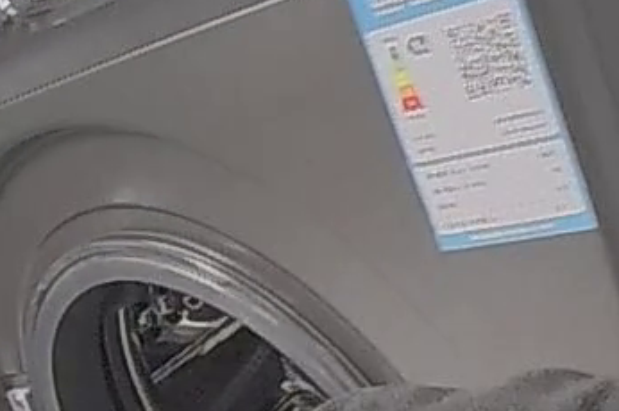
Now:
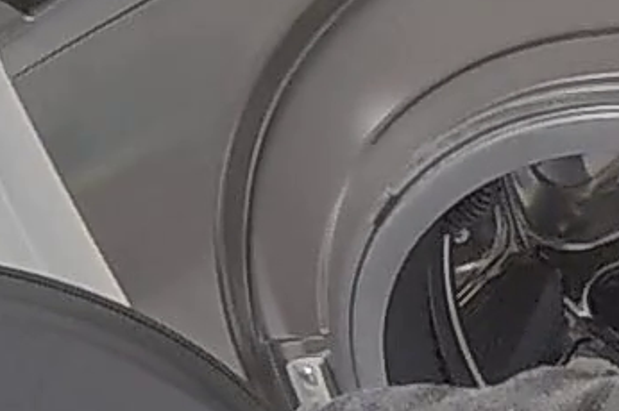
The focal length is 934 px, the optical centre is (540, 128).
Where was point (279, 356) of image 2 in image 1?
[6, 385]
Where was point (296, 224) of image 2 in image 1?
[1, 297]
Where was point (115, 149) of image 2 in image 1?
out of view
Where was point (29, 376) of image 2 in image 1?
out of view
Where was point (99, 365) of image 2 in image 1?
out of view
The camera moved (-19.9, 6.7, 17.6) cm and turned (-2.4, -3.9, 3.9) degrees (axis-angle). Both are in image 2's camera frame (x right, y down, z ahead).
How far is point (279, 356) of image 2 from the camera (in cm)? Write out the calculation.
Same point in image 1: (6, 385)
Lens distortion: too large to triangulate
Estimated depth ≈ 46.0 cm
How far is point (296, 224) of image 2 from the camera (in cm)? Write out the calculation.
Same point in image 1: (1, 297)
Lens distortion: too large to triangulate
Estimated depth ≈ 40.9 cm
